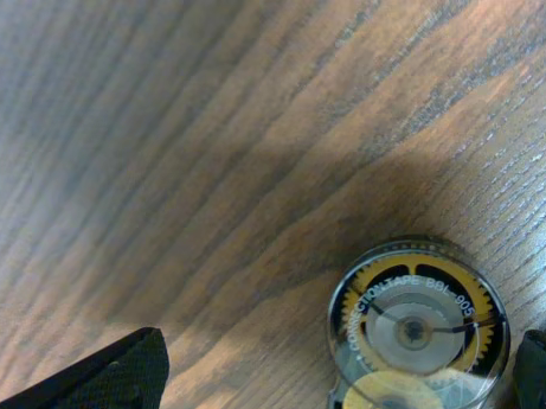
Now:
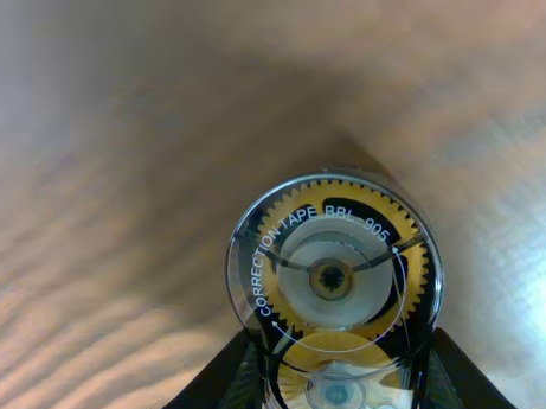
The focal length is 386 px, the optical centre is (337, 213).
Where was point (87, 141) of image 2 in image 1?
[76, 220]
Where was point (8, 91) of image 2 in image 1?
[9, 195]
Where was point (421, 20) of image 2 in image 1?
[311, 48]
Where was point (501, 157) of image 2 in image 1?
[412, 143]
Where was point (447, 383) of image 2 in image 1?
on the gripper
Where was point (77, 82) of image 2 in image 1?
[58, 173]
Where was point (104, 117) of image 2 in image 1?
[85, 196]
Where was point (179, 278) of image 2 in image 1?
[174, 319]
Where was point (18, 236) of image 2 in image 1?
[39, 315]
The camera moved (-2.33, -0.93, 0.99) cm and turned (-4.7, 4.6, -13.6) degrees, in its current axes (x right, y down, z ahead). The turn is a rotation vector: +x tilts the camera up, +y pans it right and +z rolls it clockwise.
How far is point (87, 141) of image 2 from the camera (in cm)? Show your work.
Same point in image 1: (76, 220)
Lens distortion: small
Corrected for the turn = (76, 220) rotated by (4.7, -4.6, 13.6) degrees = (36, 118)
Parallax in x = 36 − 87 = -51 px
Pixels from centre = 36 − 337 = -301 px
Depth = (focal length × move right − pixels from centre × move ahead) ÷ parallax = (386 × (-2.33) − (-301) × 0.99) ÷ (-51) = (-899.38 − (-297.99)) ÷ (-51) = -601.39 ÷ (-51) = 11.8 cm
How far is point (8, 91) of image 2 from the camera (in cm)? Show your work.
Same point in image 1: (9, 195)
Lens distortion: too large to triangulate
Depth ≈ 11.7 cm
